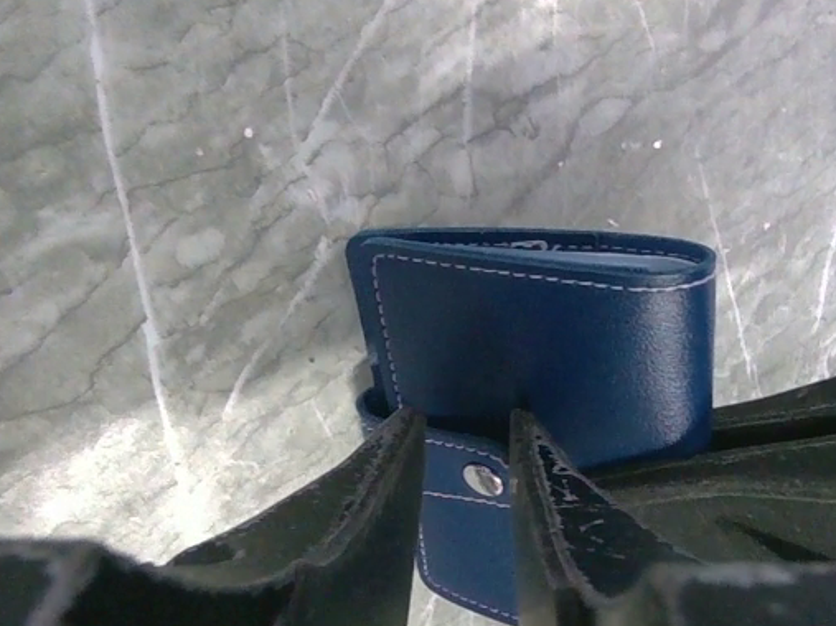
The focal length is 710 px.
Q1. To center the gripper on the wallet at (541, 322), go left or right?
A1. Right.

